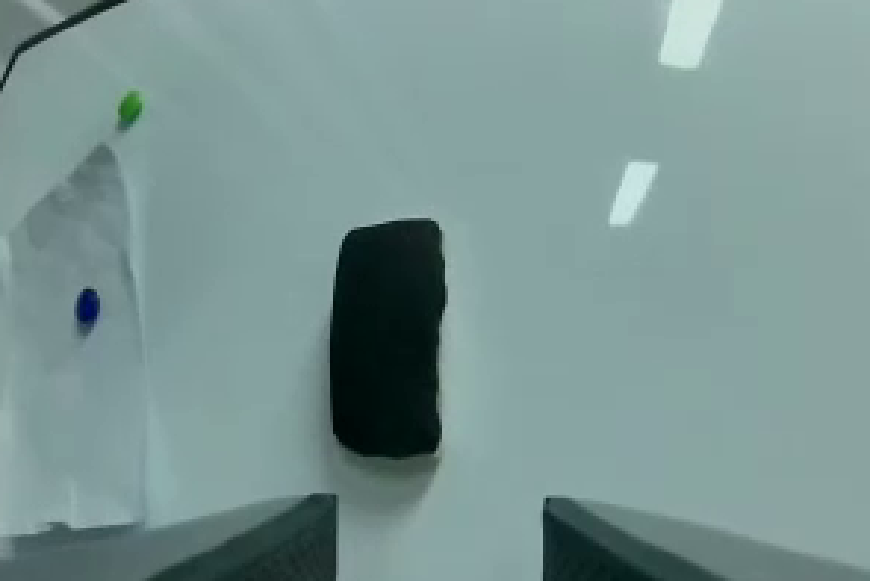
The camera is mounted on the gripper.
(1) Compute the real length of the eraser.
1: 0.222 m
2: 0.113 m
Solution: 2
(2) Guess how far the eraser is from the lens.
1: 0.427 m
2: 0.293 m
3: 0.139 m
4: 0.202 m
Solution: 4
